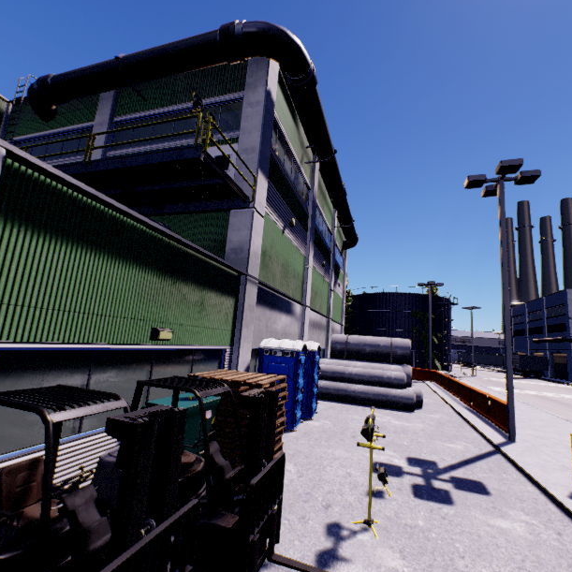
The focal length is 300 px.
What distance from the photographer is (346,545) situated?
4423mm

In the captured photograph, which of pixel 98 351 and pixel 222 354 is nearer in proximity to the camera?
pixel 98 351

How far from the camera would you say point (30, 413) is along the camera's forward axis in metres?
4.51

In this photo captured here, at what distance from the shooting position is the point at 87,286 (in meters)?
5.20

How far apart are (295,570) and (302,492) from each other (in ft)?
6.80

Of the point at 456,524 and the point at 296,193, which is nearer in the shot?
the point at 456,524

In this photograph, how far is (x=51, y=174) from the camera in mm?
4467

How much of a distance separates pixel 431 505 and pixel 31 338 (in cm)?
754

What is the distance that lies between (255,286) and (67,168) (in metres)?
7.06

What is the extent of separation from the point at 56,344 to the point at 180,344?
9.76 ft

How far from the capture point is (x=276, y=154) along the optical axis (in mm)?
13855

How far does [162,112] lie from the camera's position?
13651 millimetres

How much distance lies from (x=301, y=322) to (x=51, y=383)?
13.8 meters

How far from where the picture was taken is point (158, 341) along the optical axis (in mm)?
6799

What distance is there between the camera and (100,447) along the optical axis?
5464 mm

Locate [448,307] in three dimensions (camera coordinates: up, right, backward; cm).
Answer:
(-376, 2829, -5131)

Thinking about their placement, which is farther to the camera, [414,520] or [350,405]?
[350,405]

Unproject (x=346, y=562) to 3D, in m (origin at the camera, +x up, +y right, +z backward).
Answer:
(-3.82, 0.85, -4.08)

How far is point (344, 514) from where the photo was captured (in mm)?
5236

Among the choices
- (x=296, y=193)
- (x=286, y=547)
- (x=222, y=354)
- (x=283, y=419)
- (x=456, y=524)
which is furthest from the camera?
(x=296, y=193)

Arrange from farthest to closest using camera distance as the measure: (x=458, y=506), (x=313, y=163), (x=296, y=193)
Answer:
(x=313, y=163) > (x=296, y=193) > (x=458, y=506)

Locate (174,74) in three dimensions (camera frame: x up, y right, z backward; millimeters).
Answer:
(8796, -4615, -12661)

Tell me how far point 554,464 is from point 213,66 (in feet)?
61.1
